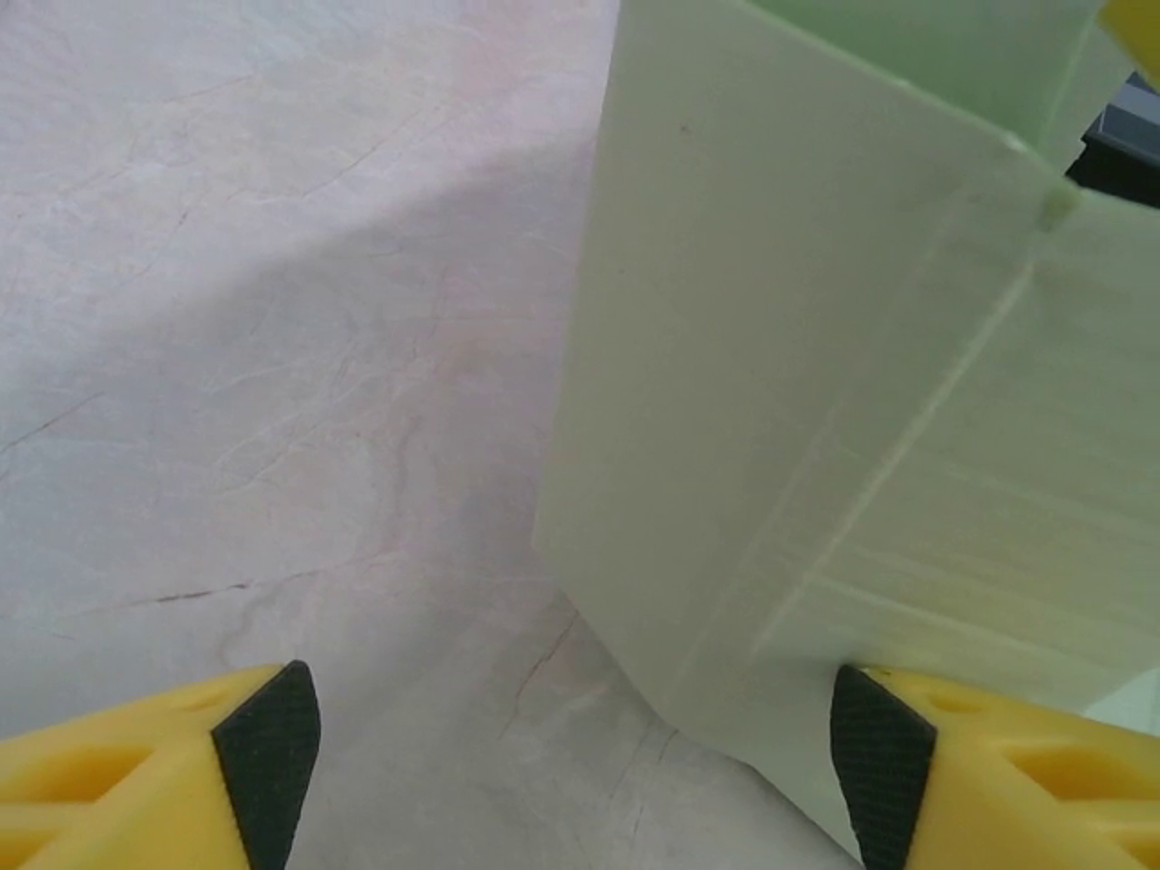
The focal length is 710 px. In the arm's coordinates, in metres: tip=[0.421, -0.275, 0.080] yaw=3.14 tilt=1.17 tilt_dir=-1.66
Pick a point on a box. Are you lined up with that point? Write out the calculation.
Box: at (852, 363)
Where the gripper would land if lowered straight down: (515, 815)
Offset right in the image: about 0.018 m
Offset up in the image: about 0.017 m
Image right, in the arm's axes = (cos(yaw), sin(yaw)) = (cos(3.14), sin(3.14)) = (-1.000, 0.002)
Image up, in the arm's axes = (-sin(yaw), cos(yaw)) = (-0.002, -1.000)
Move = offset right * image right + offset up * image up = 0.018 * (-1.000, 0.002) + 0.017 * (-0.002, -1.000) = (-0.018, -0.017) m
Target = tip + move = (0.421, -0.275) + (-0.018, -0.017) = (0.403, -0.292) m
Distance to move = sqrt((-0.018)^2 + (-0.017)^2) = 0.025 m
Lined up (within 0.02 m)? 0.025 >= 0.02, so no
